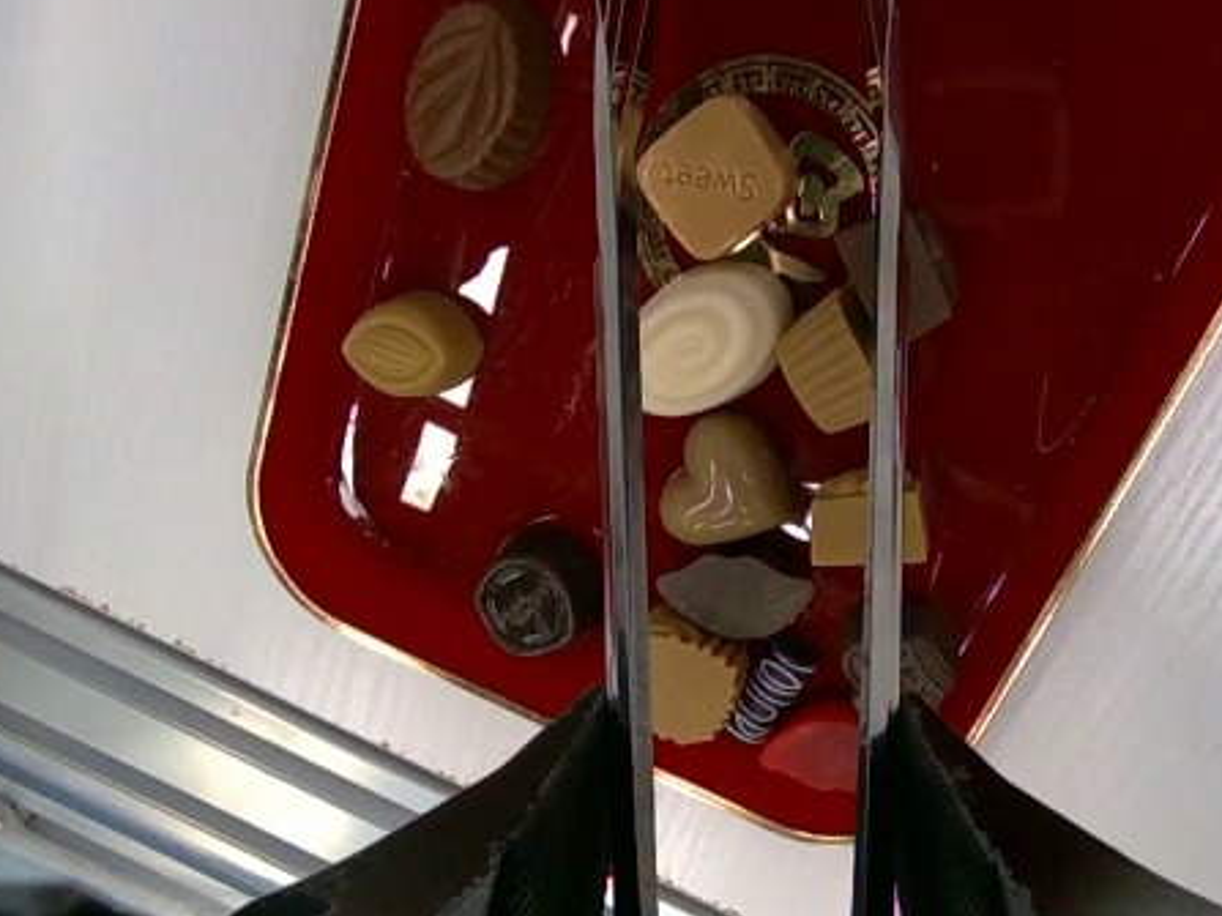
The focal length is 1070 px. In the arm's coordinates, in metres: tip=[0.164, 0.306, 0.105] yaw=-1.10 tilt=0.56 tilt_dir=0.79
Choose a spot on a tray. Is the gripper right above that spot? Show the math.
Tray: at (1130, 99)
Spot straight below the gripper: (825, 564)
Gap right in the picture ≈ 0.050 m
Gap up in the picture ≈ 0.086 m
Picture right, in the arm's axes = (cos(yaw), sin(yaw)) = (cos(-1.10), sin(-1.10)) = (0.454, -0.891)
Picture up, in the arm's axes = (-sin(yaw), cos(yaw)) = (0.891, 0.454)
Move = gap right · picture right + gap up · picture up = 0.050 · (0.454, -0.891) + 0.086 · (0.891, 0.454) = (0.099, -0.006) m
Goal = tip + move = (0.164, 0.306) + (0.099, -0.006) = (0.263, 0.300) m
Length of the move = √(0.099² + (-0.006)²) = 0.099 m
Lined up (within 0.02 m)? 0.099 ≥ 0.02, so no
